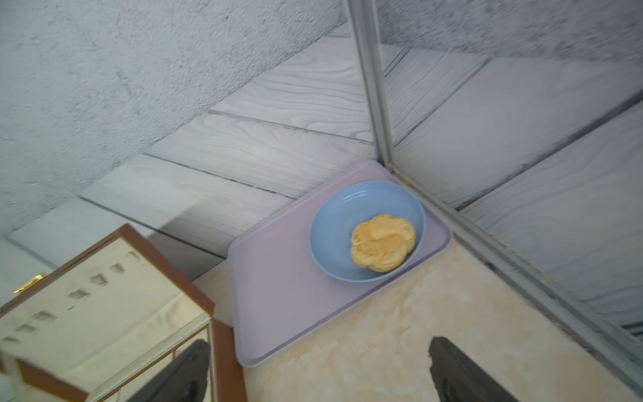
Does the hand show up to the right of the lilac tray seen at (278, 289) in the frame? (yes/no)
Yes.
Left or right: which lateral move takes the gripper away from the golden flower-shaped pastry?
Left.
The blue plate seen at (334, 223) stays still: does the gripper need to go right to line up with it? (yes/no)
Yes.
